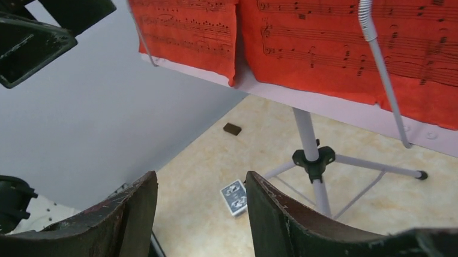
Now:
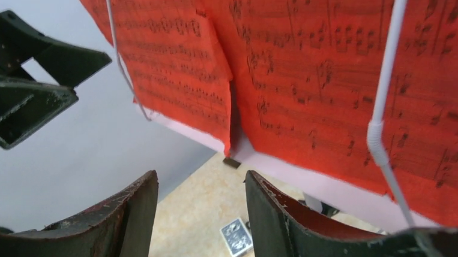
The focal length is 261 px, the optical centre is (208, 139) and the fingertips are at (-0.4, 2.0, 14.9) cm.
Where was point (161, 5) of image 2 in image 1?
out of view
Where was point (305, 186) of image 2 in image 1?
[303, 105]
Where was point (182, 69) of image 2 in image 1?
[189, 3]
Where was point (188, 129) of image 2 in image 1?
[193, 69]
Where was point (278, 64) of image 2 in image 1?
out of view
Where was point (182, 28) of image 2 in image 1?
out of view
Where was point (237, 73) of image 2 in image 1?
out of view
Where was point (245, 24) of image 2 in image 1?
out of view
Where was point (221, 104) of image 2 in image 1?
[227, 32]
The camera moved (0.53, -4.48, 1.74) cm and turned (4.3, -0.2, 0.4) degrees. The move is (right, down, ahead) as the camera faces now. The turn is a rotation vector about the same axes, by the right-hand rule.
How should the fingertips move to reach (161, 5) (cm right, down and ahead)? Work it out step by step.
Same point in image 1: out of view, so can't triangulate
Depth by eye ~ 18.2 cm
Right of the camera ~ -3.3 cm
Down from the camera ~ -9.5 cm
From the fingertips = (right, down, depth) - fingertips = (-3.3, -9.5, 18.2) - (-0.4, 2.0, 14.9) = (-2.9, -11.5, 3.3) cm
Between the fingers? no
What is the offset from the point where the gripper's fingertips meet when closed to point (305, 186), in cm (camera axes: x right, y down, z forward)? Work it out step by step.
Same point in image 1: (303, 105)
Lens distortion: small
Corrected for the turn = (303, 105) rotated by (-4.3, 0.2, -0.4) degrees = (303, 124)
Shift in y = 124 - 186 = -62 px
Pixels from centre = 124 - 139 = -15 px
Depth = (focal length * move down - pixels from centre * move ahead) / shift = (261 * (-4.48) - (-15) * 1.74) / (-62) = (-1169.28 - (-26.1)) / (-62) = -1143.18 / (-62) = 18.4 cm
Right of the camera = (x - centre x) * depth / focal length = (305 - 208) * 18.4 / 261 = 6.8 cm
Down from the camera = (y - centre y) * depth / focal length = (186 - 139) * 18.4 / 261 = 3.3 cm
From the fingertips = (right, down, depth) - fingertips = (6.8, 3.3, 18.4) - (-0.4, 2.0, 14.9) = (7.2, 1.3, 3.5) cm
Between the fingers? no
